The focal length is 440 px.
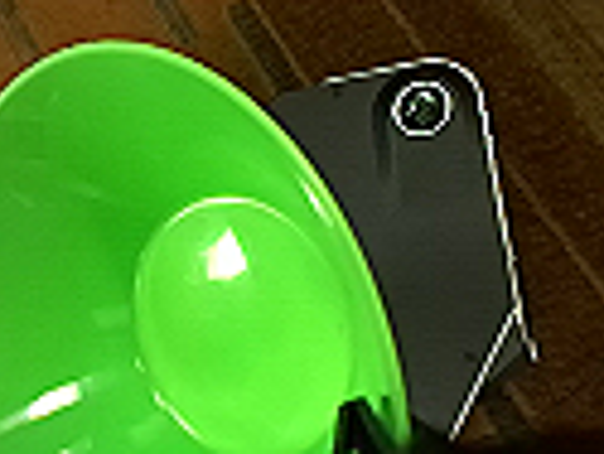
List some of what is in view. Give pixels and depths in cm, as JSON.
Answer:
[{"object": "big bright green bowl", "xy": [142, 277], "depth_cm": 18.2}]

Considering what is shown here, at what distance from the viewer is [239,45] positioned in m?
0.807

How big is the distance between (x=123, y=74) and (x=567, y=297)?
669 mm

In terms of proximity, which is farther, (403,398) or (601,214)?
(601,214)

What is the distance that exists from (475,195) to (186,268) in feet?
1.093

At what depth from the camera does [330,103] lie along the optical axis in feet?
1.633

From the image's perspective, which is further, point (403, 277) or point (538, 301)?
point (538, 301)

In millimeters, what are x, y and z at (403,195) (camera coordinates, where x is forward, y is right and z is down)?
(448, 104, -32)

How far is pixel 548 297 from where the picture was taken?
24.76 inches

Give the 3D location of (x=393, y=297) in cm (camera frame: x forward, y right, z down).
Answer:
(43.3, 9.1, 7.0)

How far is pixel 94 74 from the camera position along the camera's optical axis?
0.449ft

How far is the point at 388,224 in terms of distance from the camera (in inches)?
17.73

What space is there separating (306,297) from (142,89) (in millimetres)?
88

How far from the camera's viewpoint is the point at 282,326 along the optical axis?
16.0 cm

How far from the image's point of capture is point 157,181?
0.554 feet

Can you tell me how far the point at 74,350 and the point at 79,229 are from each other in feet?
0.155

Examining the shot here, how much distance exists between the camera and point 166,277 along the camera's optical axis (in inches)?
7.03

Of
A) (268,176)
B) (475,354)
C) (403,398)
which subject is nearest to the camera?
(403,398)
